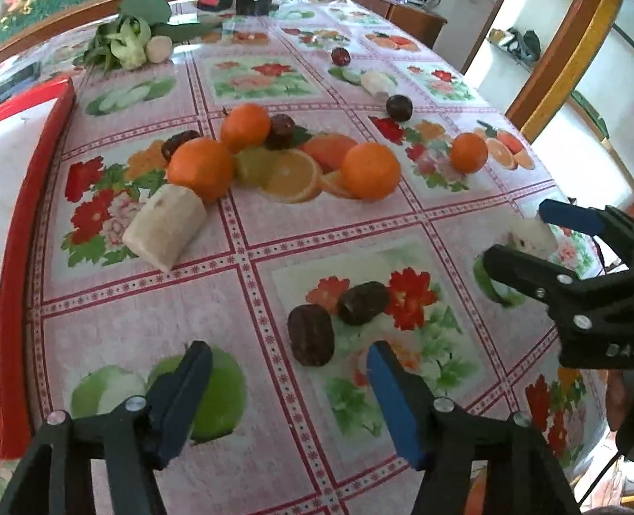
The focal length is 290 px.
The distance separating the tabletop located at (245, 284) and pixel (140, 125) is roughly 15 cm.
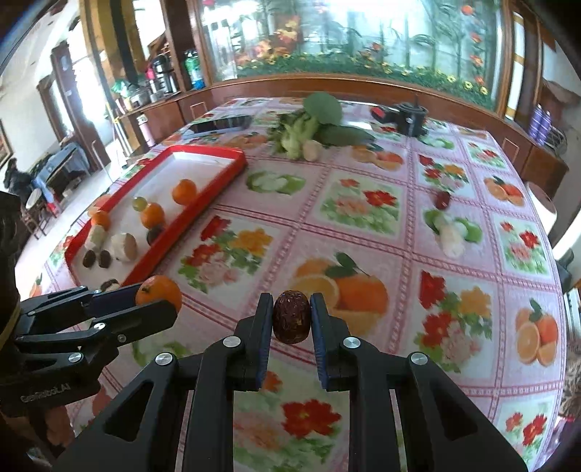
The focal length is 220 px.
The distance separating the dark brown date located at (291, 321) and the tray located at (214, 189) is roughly 22 cm.
